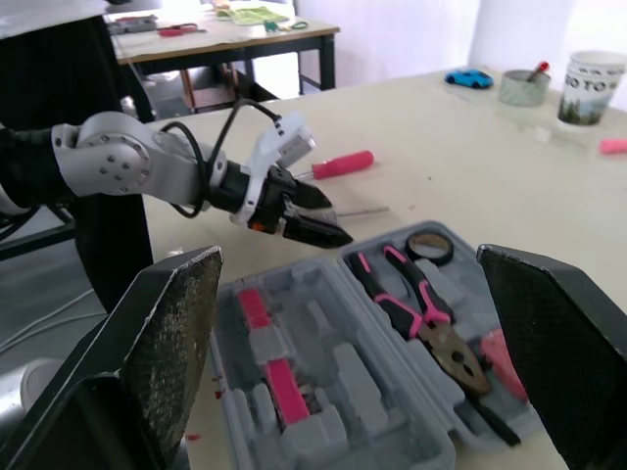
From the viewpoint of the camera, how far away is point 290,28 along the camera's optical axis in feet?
4.22

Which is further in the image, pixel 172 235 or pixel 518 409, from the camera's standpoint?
pixel 172 235

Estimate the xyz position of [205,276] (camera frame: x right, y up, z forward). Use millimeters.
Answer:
(-25, -10, 90)

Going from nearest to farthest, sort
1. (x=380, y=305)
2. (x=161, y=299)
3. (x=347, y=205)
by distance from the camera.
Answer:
(x=161, y=299) → (x=380, y=305) → (x=347, y=205)

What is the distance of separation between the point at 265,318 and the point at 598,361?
0.858 ft

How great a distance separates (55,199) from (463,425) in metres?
0.36

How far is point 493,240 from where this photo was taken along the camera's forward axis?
390mm

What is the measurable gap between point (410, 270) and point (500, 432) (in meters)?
0.14

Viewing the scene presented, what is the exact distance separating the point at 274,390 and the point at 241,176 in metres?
0.18

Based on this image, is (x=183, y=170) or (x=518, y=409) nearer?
(x=518, y=409)

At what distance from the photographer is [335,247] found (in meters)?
0.38

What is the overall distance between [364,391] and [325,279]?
0.11 metres

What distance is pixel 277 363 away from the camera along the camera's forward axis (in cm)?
27.0

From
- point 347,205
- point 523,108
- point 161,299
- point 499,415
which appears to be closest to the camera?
point 161,299

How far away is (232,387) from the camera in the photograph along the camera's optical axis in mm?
264

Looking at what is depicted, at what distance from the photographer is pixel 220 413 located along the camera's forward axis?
248 millimetres

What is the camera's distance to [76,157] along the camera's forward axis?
0.30m

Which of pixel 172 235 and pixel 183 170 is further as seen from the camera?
pixel 172 235

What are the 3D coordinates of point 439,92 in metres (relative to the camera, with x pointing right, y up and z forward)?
(0.259, 0.291, 0.764)

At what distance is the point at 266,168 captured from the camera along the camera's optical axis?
34.0 cm

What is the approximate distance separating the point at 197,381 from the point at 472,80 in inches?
33.45

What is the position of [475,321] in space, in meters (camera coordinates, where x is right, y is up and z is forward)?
(0.128, -0.068, 0.294)

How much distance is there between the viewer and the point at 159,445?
0.06m
